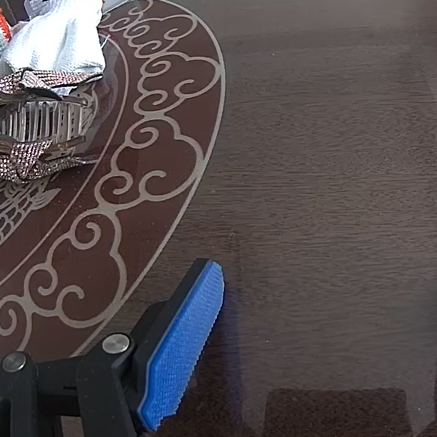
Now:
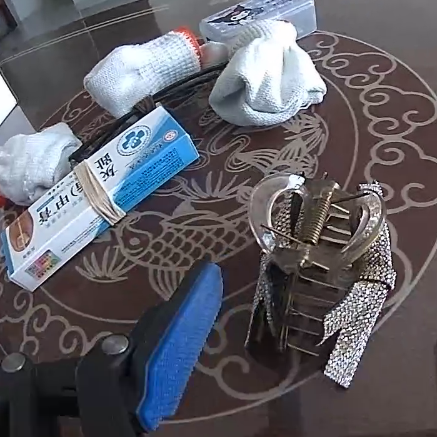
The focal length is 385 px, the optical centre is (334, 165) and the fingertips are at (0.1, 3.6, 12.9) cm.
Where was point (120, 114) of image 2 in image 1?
out of view
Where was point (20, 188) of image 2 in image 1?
out of view
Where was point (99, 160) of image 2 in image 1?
out of view
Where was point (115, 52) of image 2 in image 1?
out of view
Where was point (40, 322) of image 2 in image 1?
out of view
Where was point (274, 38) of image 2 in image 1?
[60, 13]
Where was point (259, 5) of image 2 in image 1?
out of view
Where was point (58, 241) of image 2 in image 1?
out of view
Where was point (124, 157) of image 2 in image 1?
out of view
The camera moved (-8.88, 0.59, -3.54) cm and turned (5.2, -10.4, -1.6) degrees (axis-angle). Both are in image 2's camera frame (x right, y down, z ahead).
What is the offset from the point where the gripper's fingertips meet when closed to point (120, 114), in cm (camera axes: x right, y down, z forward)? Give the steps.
Same point in image 1: out of view, so can't triangulate
Depth by eye ≈ 23.5 cm
Right of the camera ≈ -14.7 cm
Down from the camera ≈ -3.5 cm
From the fingertips = (right, down, depth) − fingertips = (-14.7, -3.5, 23.5) − (0.1, 3.6, 12.9) = (-14.8, -7.1, 10.6) cm
Between the fingers? no
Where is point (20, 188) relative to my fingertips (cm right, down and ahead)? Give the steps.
Same point in image 1: out of view, so can't triangulate
Depth by eye ≈ 20.0 cm
Right of the camera ≈ -21.6 cm
Down from the camera ≈ 1.6 cm
From the fingertips = (right, down, depth) − fingertips = (-21.6, 1.6, 20.0) − (0.1, 3.6, 12.9) = (-21.7, -2.0, 7.1) cm
Between the fingers? no
